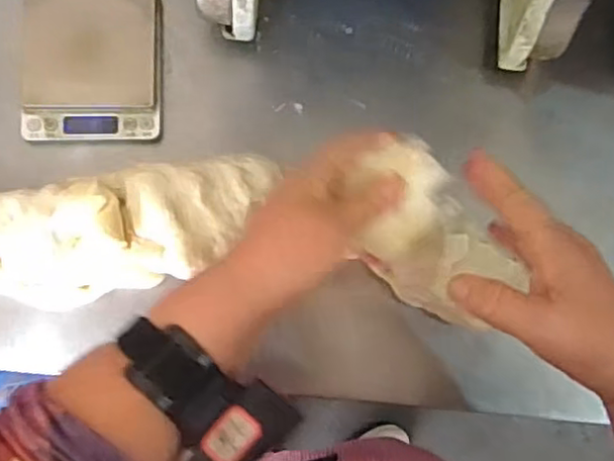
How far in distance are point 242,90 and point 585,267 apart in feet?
1.04

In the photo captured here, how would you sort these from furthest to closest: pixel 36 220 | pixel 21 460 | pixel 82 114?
pixel 82 114
pixel 36 220
pixel 21 460

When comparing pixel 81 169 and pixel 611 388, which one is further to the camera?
pixel 81 169

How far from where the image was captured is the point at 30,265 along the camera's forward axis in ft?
1.53

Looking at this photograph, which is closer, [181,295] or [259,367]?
[181,295]

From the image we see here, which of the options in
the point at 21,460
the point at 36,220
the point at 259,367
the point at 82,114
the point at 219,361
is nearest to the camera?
the point at 21,460

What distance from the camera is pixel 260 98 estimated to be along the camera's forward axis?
1.788ft

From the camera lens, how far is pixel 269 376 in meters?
0.58

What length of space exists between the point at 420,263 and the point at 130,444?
239 millimetres

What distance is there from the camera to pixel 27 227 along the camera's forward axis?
462mm

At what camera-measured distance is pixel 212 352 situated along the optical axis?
0.34 metres

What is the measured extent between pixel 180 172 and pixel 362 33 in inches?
8.00

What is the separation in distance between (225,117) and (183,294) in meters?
0.23

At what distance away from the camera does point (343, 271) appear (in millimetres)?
582

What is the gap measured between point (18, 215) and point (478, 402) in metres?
0.38

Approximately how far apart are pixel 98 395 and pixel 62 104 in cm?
27.8

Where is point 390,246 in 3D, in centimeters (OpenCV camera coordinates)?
(5.1, 1.0, 40.3)

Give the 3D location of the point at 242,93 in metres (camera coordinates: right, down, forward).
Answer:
(-0.052, -0.112, 0.547)

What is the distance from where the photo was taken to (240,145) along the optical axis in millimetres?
537

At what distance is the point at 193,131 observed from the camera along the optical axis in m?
0.54

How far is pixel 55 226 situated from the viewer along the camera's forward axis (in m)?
0.46

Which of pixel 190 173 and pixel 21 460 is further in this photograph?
pixel 190 173

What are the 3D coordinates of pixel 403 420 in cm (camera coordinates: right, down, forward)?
(18.5, 36.2, 124.8)
